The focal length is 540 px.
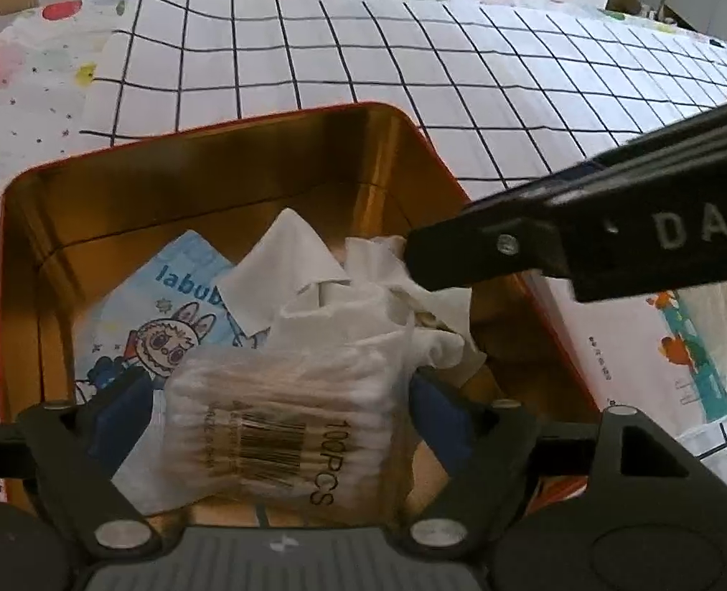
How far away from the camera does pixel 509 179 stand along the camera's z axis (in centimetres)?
31.2

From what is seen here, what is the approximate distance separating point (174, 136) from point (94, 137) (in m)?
0.10

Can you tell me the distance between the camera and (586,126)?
1.176 feet

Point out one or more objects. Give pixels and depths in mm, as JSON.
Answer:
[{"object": "tin", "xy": [29, 272], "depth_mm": 189}, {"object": "cartoon packet", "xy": [151, 322], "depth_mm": 208}]

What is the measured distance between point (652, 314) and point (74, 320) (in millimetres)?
273

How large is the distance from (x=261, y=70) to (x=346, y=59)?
63mm

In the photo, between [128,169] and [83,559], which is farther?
[128,169]

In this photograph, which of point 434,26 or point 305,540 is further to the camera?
point 434,26

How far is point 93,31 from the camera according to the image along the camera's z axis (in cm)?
35.2

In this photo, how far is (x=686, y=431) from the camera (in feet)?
0.67

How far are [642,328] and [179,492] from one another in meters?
0.21

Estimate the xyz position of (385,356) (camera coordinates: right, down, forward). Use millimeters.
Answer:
(6, 16, 144)

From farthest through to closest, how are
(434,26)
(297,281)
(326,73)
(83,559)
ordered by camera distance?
1. (434,26)
2. (326,73)
3. (297,281)
4. (83,559)

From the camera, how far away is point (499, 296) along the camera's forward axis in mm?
199

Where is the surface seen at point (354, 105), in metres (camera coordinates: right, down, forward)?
(-0.003, -0.085, 0.232)

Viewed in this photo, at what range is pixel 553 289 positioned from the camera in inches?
9.53

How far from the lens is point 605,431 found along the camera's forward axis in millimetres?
90

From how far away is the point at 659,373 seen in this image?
0.725 feet
